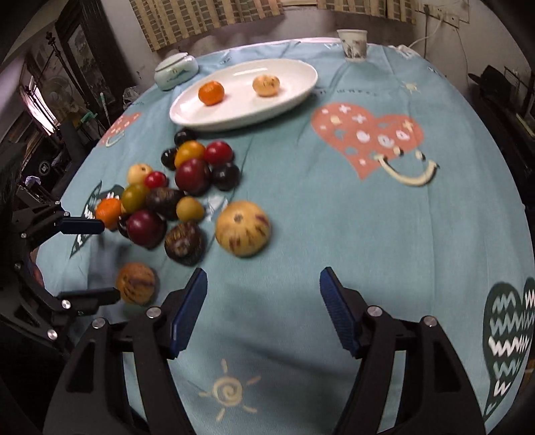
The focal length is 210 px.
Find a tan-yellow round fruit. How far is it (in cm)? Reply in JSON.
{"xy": [242, 225], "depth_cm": 15.4}
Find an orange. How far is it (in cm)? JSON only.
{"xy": [210, 92], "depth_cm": 29.3}
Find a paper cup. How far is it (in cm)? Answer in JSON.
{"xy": [351, 52], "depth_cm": 31.9}
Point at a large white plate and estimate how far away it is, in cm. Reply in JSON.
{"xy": [242, 107], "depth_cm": 28.9}
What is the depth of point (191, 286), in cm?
9.5
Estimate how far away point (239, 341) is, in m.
0.136
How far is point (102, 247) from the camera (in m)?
0.216
